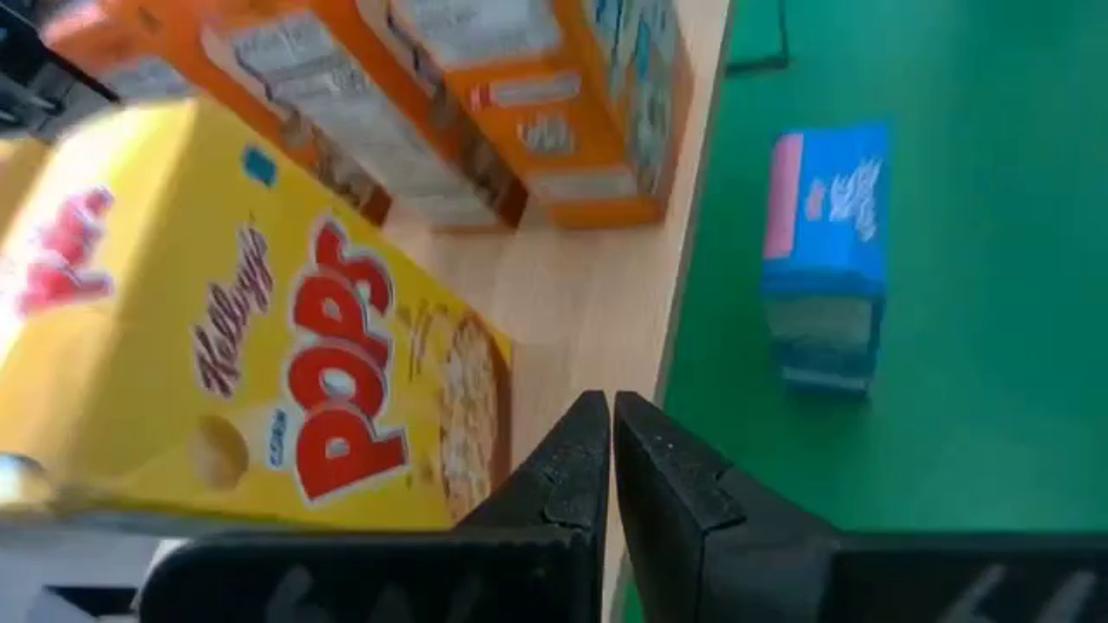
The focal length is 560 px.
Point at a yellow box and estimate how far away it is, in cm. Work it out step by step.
Location: (260, 346)
Endpoints: (246, 516), (263, 141)
Apparent span = √((263 - 246)² + (516 - 141)²) = 375 px
Actual span ≈ 6.9 cm
Distance = focal length × actual span / apparent span = 560 × 6.9 / 375 = 10.3 cm
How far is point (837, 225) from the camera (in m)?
0.191
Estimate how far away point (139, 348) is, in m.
0.082
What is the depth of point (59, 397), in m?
0.078
